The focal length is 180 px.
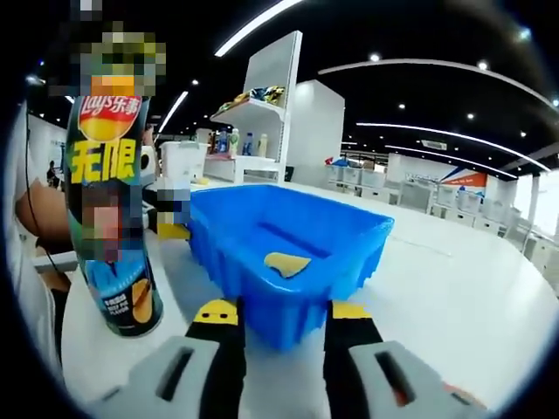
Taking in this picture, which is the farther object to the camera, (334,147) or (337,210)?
(334,147)

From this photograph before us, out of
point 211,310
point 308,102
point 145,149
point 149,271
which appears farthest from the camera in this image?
point 308,102

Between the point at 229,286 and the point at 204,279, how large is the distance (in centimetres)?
8.8

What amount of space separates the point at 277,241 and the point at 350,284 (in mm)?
152

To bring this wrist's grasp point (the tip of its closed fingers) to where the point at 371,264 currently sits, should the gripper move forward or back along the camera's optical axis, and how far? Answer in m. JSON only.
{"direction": "forward", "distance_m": 0.032}

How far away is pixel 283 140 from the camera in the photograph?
1194 mm

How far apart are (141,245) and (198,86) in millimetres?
4705

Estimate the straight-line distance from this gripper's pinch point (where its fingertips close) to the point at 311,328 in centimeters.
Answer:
3.4

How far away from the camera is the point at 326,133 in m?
3.035

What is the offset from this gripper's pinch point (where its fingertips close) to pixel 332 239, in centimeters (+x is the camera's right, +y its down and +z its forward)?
(4.3, -1.8, 9.7)

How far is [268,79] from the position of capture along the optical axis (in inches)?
49.31

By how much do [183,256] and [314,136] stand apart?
9.657 ft

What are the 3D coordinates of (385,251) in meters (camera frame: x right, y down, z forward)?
(0.180, 0.078, 0.303)

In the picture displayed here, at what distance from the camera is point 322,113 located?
2.870 m

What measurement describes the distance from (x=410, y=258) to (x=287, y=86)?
4.291ft

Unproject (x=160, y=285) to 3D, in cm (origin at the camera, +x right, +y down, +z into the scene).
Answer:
(-13.8, 8.2, 14.9)

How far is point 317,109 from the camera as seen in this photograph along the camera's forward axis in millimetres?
2754

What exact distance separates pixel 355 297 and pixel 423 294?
10.0 centimetres

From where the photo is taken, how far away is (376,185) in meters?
2.327

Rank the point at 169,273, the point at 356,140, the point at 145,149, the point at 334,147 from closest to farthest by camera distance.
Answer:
the point at 169,273 → the point at 145,149 → the point at 334,147 → the point at 356,140

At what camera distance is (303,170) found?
109.14 inches

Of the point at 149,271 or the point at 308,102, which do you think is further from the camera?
the point at 308,102

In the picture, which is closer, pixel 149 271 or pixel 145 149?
pixel 149 271

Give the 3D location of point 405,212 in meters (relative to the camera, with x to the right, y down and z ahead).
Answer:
(0.543, 0.012, 0.731)

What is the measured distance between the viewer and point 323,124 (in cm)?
293.1

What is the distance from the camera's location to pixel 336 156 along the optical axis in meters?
3.380

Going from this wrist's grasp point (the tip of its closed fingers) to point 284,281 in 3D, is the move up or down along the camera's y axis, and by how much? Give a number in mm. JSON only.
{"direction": "up", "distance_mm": 23}
